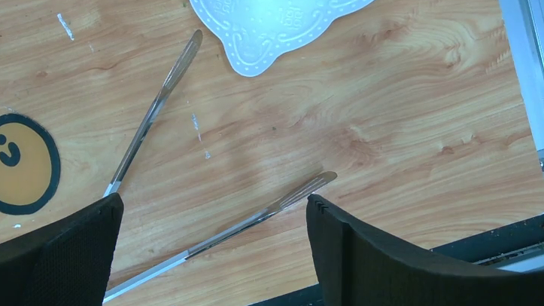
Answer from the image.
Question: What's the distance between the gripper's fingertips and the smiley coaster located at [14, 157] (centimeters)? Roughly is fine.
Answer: 24

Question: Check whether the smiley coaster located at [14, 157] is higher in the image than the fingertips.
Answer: yes

